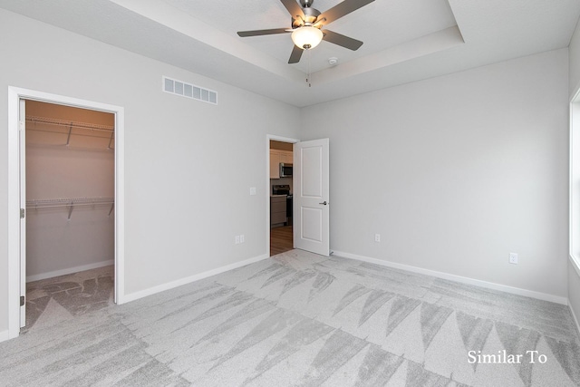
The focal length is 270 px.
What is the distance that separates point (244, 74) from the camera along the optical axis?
360 cm

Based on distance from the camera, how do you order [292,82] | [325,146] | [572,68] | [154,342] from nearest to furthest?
[154,342] < [572,68] < [292,82] < [325,146]

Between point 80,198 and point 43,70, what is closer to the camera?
point 43,70

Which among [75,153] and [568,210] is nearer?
[568,210]

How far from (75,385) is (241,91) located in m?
3.71

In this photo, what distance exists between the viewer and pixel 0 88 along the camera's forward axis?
225 cm

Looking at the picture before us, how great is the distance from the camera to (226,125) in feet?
13.0

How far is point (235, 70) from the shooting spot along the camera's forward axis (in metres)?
3.46

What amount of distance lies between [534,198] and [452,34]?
78.7 inches

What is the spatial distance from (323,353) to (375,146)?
10.3ft

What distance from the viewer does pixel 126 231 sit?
9.84 feet

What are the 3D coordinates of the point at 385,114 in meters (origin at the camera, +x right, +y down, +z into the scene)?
(1.44, -1.19, 4.15)

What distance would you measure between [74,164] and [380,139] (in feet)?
14.8

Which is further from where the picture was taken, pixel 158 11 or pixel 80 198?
pixel 80 198

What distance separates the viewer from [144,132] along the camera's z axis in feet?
10.2

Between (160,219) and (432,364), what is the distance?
3.02 m

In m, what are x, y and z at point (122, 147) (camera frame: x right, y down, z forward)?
(-1.79, -0.49, 2.94)

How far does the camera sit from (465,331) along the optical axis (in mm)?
2391

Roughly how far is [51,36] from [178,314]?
9.30ft

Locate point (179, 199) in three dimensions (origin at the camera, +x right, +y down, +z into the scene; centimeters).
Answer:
(-138, 8, 346)

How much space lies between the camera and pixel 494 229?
3.31m

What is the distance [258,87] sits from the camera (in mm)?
4098

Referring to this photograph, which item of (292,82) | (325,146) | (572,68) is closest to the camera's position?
(572,68)
